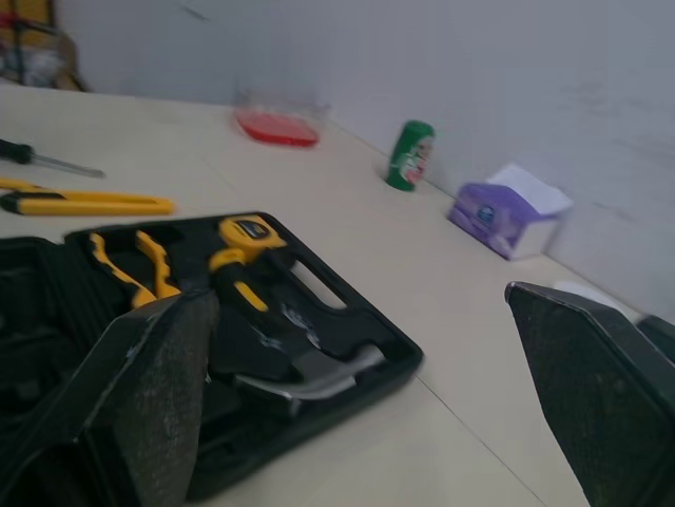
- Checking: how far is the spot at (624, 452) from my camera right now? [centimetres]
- The distance from the camera to the spot at (624, 452) is 6.2 centimetres.
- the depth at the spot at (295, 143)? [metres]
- Seen from the camera, the spot at (295, 143) lies at a depth of 0.721 metres.
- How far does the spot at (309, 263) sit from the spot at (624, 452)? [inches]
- The 3D distance between the spot at (624, 452) and the spot at (309, 263) comes to 12.7 inches.
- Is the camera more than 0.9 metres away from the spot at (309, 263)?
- No
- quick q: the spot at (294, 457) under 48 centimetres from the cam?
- Yes
